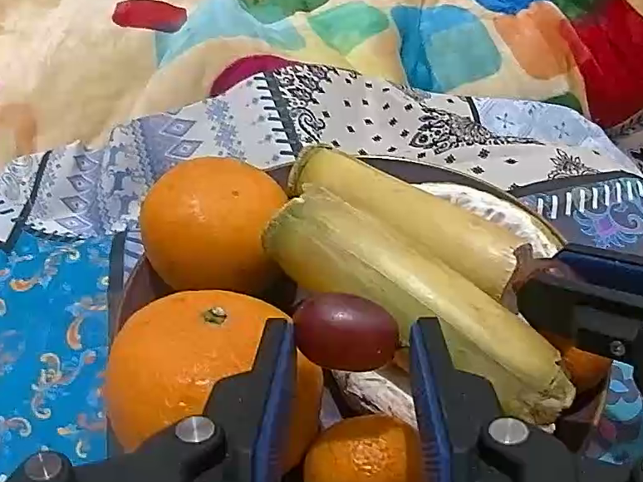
What width must the gripper clear to close on the dark red fruit at (339, 330)? Measure in cm.
About 2.5 centimetres.

